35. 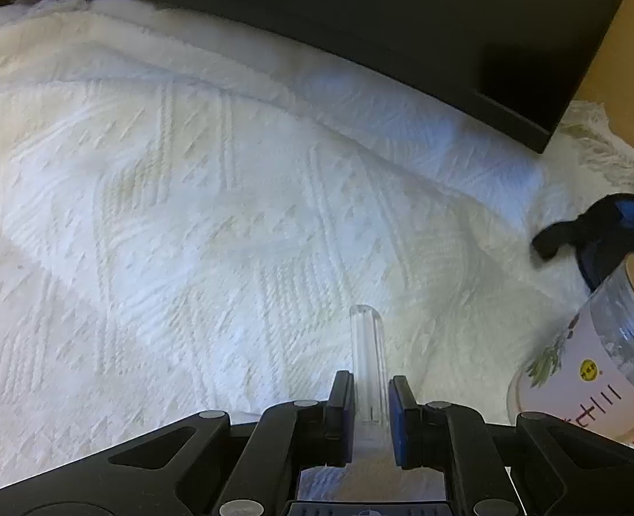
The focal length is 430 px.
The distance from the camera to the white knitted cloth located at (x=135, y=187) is 19.7 cm.
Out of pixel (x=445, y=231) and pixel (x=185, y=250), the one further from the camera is pixel (x=445, y=231).
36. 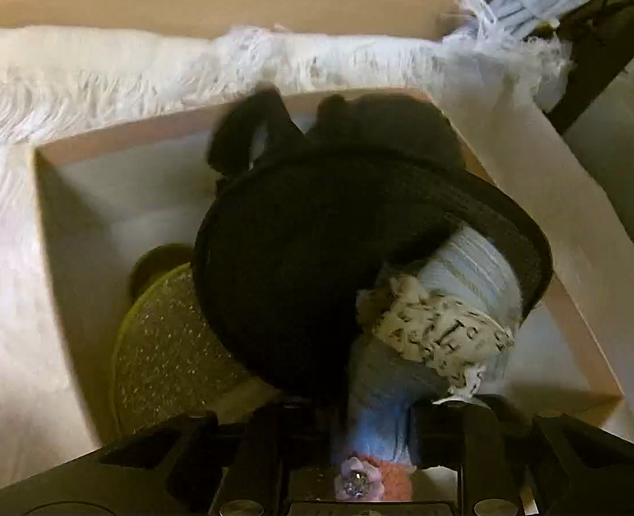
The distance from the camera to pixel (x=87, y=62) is 15.5 cm.
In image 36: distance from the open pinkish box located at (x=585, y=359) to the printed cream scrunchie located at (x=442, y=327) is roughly 11.5 cm
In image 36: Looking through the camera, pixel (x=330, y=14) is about 20.9 cm away.
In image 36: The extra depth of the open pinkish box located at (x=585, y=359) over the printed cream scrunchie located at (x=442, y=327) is 6.4 cm.
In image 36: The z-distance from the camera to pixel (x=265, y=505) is 6.1 cm.
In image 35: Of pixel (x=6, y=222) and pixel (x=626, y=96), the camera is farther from pixel (x=626, y=96).
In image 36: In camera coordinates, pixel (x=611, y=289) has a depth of 20.5 cm.
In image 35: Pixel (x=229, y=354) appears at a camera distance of 16.8 cm.
